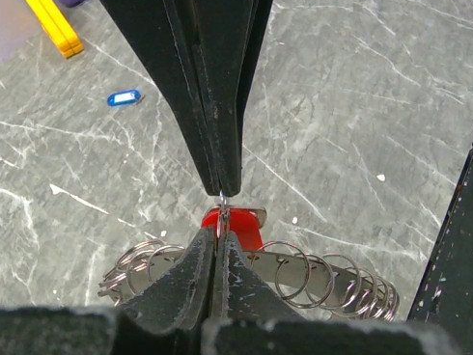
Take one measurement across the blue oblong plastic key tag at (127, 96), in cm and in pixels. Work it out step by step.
Actual size ≈ 4.9 cm
Edge pixels: (107, 101), (140, 94)
Size in the image = √((140 − 107)² + (101 − 94)²) = 34 px
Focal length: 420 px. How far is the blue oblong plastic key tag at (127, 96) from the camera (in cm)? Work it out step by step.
Distance = focal length × actual size / size in the image = 420 × 4.9 / 34 = 60.5 cm
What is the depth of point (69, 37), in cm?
63.8
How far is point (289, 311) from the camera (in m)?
0.077
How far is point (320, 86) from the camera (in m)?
0.543
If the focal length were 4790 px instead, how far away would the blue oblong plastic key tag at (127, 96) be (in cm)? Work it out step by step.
Distance = focal length × actual size / size in the image = 4790 × 4.9 / 34 = 690.3 cm
